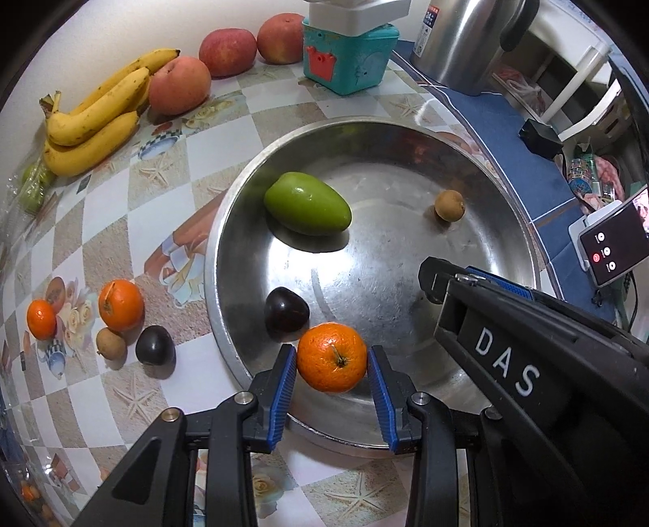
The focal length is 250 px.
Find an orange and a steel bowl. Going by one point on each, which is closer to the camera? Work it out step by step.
Orange: pixel (332, 354), depth ≈ 10.7 cm
Steel bowl: pixel (357, 279), depth ≈ 16.7 cm
Depths: 10.7 < 16.7
Answer: orange
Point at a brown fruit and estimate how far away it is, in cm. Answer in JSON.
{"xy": [449, 204], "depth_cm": 16.5}
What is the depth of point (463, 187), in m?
0.177
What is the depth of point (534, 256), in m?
0.148
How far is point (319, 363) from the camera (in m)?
0.105
